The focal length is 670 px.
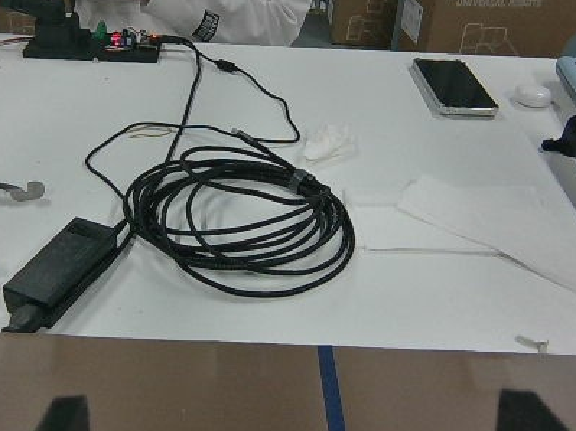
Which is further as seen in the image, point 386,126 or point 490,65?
point 490,65

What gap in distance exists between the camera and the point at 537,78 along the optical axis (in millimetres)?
1004

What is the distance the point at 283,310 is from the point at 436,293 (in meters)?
0.141

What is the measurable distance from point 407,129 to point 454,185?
0.406 ft

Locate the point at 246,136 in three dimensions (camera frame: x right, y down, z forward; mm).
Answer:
(-50, -94, 793)

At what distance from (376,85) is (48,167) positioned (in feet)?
1.528

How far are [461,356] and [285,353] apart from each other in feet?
0.379

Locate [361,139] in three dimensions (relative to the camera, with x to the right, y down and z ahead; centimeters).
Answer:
(8.9, -9.3, 82.2)

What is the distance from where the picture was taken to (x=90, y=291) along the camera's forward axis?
578mm

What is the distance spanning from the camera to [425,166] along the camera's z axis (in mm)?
783

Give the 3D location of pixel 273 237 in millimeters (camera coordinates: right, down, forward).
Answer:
(-14, 20, 644)

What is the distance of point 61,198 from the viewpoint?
681 millimetres

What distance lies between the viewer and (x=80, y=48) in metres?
0.954

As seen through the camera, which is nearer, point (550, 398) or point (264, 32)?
point (550, 398)

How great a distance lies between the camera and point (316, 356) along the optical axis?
1.455 ft

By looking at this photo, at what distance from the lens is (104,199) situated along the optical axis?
685 millimetres

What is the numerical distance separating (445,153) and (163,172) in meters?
0.337

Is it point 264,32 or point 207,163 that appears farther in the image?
point 264,32

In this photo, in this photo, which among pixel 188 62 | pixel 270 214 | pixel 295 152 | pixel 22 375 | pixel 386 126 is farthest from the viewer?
pixel 188 62

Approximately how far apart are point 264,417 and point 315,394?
0.118ft

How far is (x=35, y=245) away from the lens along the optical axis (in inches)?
24.30

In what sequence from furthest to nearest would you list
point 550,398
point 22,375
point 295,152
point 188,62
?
point 188,62
point 295,152
point 550,398
point 22,375

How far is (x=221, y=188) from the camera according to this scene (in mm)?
684
